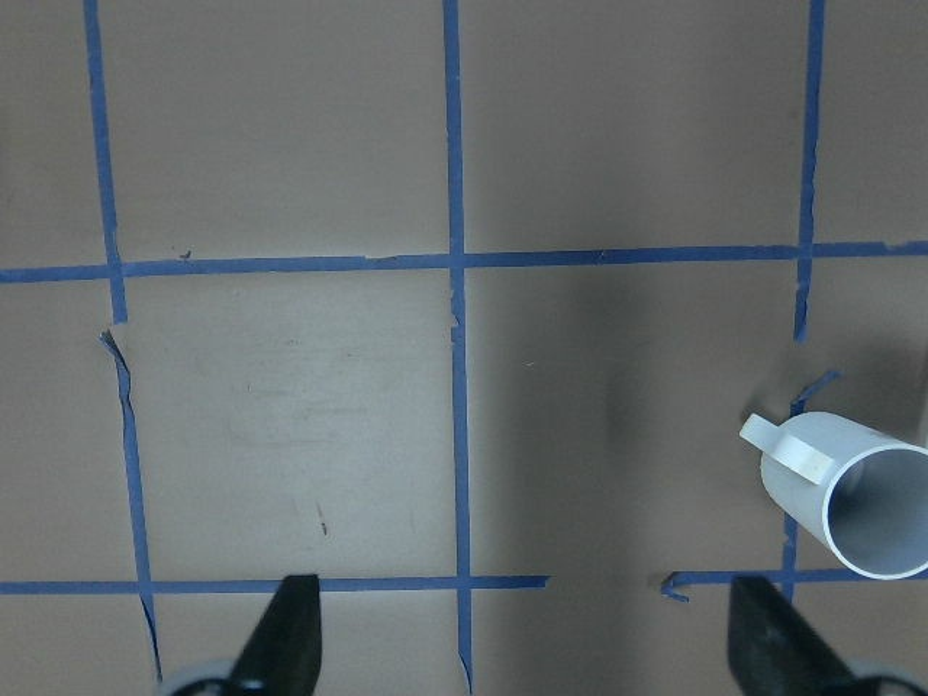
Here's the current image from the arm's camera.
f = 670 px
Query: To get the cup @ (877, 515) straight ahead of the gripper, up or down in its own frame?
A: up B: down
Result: B
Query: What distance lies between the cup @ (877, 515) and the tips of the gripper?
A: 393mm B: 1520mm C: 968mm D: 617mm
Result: A
